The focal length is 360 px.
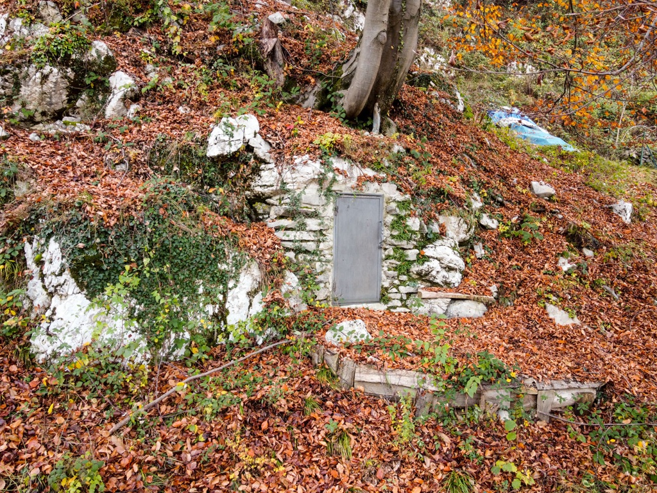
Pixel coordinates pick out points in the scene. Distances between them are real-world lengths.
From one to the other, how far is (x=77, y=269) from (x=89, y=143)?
254cm

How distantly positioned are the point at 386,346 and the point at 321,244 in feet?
6.05

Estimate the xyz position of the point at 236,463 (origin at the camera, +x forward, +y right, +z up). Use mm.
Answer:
(3500, -905, -2129)

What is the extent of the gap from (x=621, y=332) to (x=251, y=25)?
8605 mm

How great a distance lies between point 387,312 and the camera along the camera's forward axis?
5.71 meters

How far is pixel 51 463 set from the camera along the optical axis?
3.14 meters

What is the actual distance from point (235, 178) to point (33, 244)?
273cm

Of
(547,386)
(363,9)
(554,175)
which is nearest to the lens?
(547,386)

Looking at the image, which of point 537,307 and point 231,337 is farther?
point 537,307

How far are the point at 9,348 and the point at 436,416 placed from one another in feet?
15.9

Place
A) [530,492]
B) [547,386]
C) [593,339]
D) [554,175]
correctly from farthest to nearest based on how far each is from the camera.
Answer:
[554,175] > [593,339] > [547,386] > [530,492]

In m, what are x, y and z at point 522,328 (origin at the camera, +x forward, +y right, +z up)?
(5.48, 2.99, -1.26)

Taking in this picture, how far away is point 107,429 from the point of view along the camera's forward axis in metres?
3.51

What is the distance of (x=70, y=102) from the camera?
238 inches

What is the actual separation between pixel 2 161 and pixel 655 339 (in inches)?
385

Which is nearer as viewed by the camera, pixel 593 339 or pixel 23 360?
pixel 23 360

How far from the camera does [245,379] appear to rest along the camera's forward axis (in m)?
4.18

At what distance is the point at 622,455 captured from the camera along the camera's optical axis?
3.96m

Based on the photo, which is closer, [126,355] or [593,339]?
[126,355]

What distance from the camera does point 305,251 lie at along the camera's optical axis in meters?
5.53

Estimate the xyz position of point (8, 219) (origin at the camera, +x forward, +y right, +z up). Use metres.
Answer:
(4.26, -3.83, 0.32)

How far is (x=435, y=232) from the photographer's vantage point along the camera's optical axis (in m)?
6.24

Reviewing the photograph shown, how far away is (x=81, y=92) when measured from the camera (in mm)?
6105
